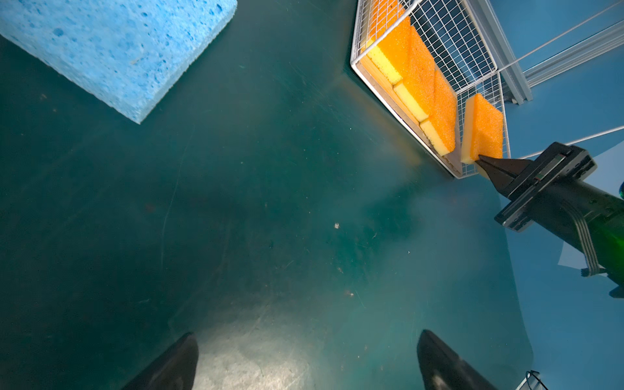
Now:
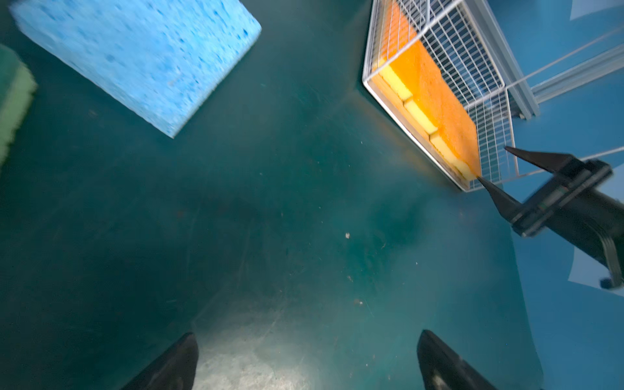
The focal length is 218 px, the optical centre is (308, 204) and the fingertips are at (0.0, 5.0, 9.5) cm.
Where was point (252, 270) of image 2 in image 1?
[234, 265]
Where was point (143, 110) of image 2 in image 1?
[103, 93]
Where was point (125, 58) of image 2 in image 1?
[77, 32]
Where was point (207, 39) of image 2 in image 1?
[175, 14]
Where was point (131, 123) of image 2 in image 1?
[90, 108]
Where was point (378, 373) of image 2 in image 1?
[370, 364]
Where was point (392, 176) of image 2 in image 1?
[383, 164]
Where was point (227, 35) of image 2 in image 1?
[198, 10]
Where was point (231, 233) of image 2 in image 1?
[210, 227]
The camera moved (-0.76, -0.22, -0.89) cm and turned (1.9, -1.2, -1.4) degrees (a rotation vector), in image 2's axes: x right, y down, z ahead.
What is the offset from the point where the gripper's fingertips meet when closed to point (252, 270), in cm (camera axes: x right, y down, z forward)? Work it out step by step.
Same point in image 1: (234, 265)
Lens distortion: small
Without the rotation = (234, 265) rotated by (-1.9, 1.2, 1.4) degrees = (237, 271)
Disparity in x = 237 - 252 = -15 px
Pixels from centre = 237 - 308 = -71 px
Depth = (focal length · move right - pixels from centre · move ahead) / disparity = (218 · (-0.76) - (-71) · (-0.89)) / (-15) = (-165.68 - 63.19) / (-15) = -228.87 / (-15) = 15.3 cm
Right of the camera ≈ -3.9 cm
Down from the camera ≈ 4.3 cm
Offset = (right, down, depth) - fingertips = (-3.9, 4.3, 15.3) - (0.0, 5.0, 9.5) = (-3.9, -0.7, 5.8) cm
Between the fingers? no
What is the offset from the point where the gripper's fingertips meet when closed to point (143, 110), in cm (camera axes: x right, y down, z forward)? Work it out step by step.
Same point in image 1: (103, 93)
Lens distortion: small
Without the rotation = (103, 93) rotated by (-1.9, 1.2, 1.4) degrees = (117, 99)
Disparity in x = 117 - 143 = -26 px
Pixels from centre = 117 - 308 = -191 px
Depth = (focal length · move right - pixels from centre · move ahead) / disparity = (218 · (-0.76) - (-191) · (-0.89)) / (-26) = (-165.68 - 169.99) / (-26) = -335.67 / (-26) = 12.9 cm
Right of the camera ≈ -9.8 cm
Down from the camera ≈ -5.2 cm
Offset = (right, down, depth) - fingertips = (-9.8, -5.2, 12.9) - (0.0, 5.0, 9.5) = (-9.8, -10.2, 3.4) cm
Between the fingers? no
